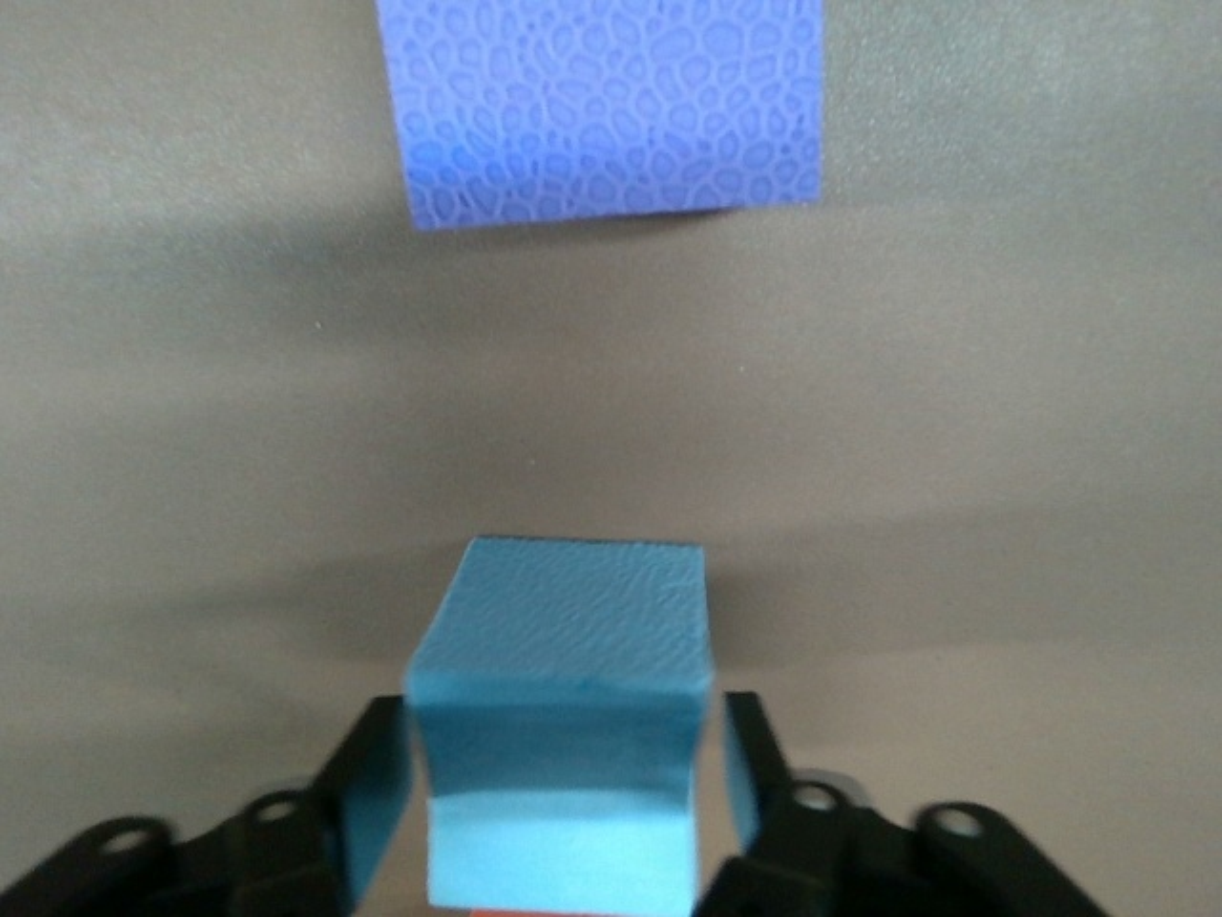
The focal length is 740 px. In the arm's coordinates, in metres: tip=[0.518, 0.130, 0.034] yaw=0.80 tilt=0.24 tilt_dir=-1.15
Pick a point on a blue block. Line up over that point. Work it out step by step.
Blue block: at (556, 738)
Spot straight below the gripper: (567, 730)
Gap right in the picture ≈ 0.001 m
Gap up in the picture ≈ 0.016 m
Picture right, in the arm's axes = (cos(yaw), sin(yaw)) = (cos(0.80), sin(0.80)) = (0.697, 0.717)
Picture up, in the arm's axes = (-sin(yaw), cos(yaw)) = (-0.717, 0.697)
Move = gap right * picture right + gap up * picture up = 0.001 * (0.697, 0.717) + 0.016 * (-0.717, 0.697) = (-0.011, 0.012) m
Goal = tip + move = (0.518, 0.130) + (-0.011, 0.012) = (0.507, 0.142) m
Length of the move = sqrt((-0.011)^2 + 0.012^2) = 0.016 m
Lined up to begin with (within 0.02 m)? 0.016 < 0.02, so yes
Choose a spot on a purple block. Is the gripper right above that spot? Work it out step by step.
Purple block: at (602, 106)
Spot straight below the gripper: (567, 730)
Gap right in the picture ≈ 0.012 m
Gap up in the picture ≈ 0.122 m
Picture right, in the arm's axes = (cos(yaw), sin(yaw)) = (cos(0.80), sin(0.80)) = (0.697, 0.717)
Picture up, in the arm's axes = (-sin(yaw), cos(yaw)) = (-0.717, 0.697)
Move = gap right * picture right + gap up * picture up = 0.012 * (0.697, 0.717) + 0.122 * (-0.717, 0.697) = (-0.079, 0.094) m
Goal = tip + move = (0.518, 0.130) + (-0.079, 0.094) = (0.439, 0.224) m
Length of the move = sqrt((-0.079)^2 + 0.094^2) = 0.123 m
Lined up (within 0.02 m)? 0.123 >= 0.02, so no
